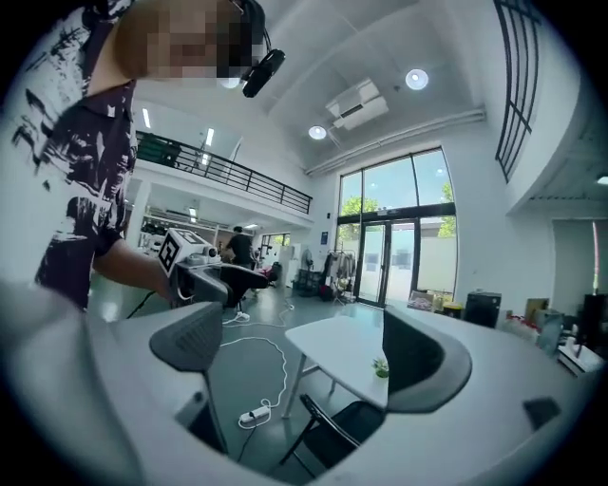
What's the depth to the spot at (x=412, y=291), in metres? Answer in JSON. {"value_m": 2.686}
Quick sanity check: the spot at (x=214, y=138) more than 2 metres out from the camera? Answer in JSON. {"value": true}
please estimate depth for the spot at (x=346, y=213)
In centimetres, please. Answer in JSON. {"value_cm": 476.0}
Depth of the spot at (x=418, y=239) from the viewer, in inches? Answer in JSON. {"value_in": 117.9}
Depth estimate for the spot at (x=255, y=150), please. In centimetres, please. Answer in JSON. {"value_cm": 430.9}
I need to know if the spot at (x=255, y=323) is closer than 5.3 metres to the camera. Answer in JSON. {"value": true}
